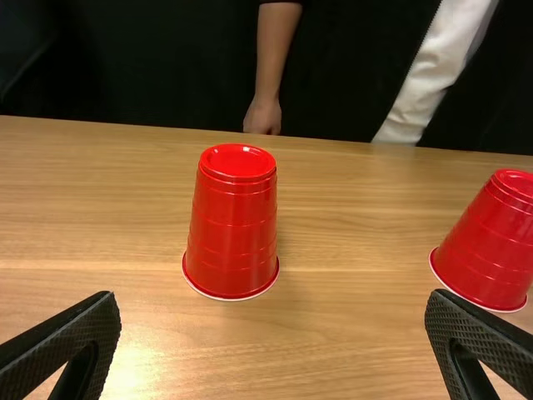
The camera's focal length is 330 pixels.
Prompt: How about the red cup located at (230,258), does it exceed 54mm across? Return a boolean.
Response: true

Prompt: What's the camera depth reading for the red cup located at (230,258)? In mm, please. Leave out the unit.
Response: 261

Prompt: How long would the red cup located at (230,258) be if I held it up to a ruler? In mm, please. Leave out the unit.
Response: 133

